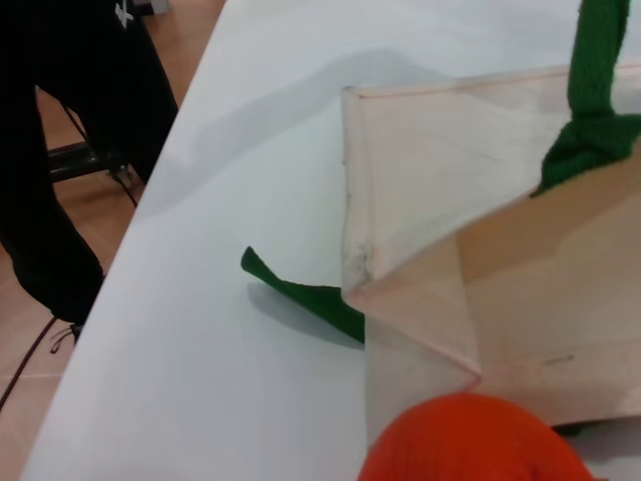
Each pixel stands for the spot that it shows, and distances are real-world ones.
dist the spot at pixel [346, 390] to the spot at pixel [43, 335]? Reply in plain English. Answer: Straight line: 47.9 inches.
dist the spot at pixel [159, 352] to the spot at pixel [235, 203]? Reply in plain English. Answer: Straight line: 4.8 inches.
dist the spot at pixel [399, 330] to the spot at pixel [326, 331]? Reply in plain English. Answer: Straight line: 1.7 inches.
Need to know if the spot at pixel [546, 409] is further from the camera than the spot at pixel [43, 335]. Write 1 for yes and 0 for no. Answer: 0
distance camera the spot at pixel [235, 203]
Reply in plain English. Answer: Looks like 15.6 inches.
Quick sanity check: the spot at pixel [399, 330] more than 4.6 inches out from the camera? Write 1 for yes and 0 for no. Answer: 1
